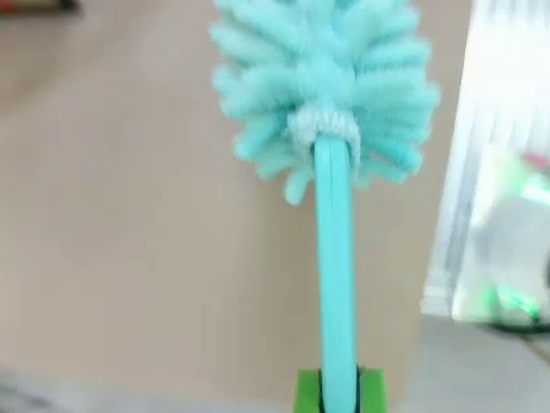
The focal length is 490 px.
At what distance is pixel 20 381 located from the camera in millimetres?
1431

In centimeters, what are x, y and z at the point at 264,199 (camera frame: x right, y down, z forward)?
(-1.0, -0.7, 47.5)

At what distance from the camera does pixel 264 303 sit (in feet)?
1.60

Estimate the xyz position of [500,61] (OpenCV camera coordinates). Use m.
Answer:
(0.298, -0.203, 0.594)

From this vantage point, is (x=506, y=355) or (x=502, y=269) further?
(x=506, y=355)

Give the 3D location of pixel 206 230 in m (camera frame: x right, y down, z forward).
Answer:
(-0.067, 0.022, 0.479)

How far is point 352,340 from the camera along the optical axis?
12.2 cm

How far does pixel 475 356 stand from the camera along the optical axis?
1.36 meters

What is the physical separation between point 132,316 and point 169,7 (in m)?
0.31

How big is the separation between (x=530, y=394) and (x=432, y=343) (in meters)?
0.45

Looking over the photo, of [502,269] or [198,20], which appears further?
[502,269]

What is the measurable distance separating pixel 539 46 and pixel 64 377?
2.433 feet

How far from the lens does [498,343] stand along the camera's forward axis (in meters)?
1.36

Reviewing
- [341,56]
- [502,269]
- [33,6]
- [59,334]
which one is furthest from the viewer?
[502,269]

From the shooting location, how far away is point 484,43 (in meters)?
0.59

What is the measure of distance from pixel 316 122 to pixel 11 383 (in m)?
1.71

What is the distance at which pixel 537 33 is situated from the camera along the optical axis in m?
0.59

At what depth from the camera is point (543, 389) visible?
1397 millimetres

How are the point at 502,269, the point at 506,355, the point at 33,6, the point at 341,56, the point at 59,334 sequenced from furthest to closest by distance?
the point at 506,355 → the point at 502,269 → the point at 59,334 → the point at 33,6 → the point at 341,56

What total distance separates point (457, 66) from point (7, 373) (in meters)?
1.62

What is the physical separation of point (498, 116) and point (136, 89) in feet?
1.49

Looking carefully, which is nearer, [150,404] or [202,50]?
[202,50]

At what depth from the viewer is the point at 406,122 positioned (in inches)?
5.53
